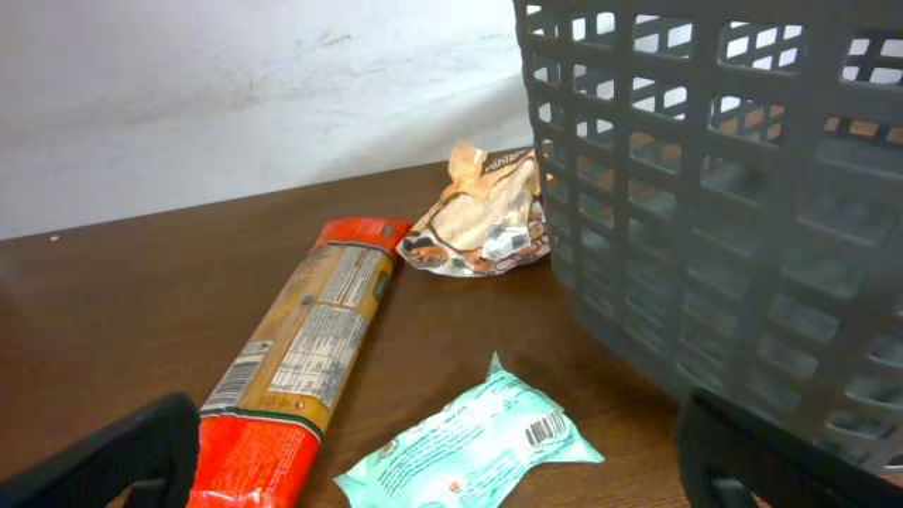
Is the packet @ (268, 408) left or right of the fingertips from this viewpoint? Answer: left
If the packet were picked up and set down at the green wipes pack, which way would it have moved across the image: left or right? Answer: right
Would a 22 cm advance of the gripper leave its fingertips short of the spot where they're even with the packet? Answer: no
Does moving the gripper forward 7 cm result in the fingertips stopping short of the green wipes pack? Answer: yes
